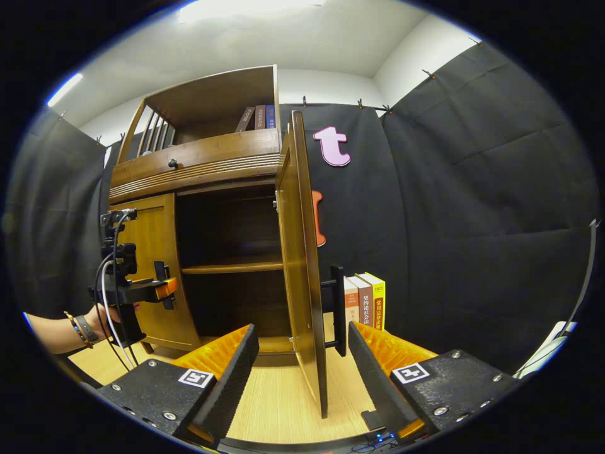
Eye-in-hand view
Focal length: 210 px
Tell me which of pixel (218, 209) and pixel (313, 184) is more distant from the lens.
pixel (313, 184)
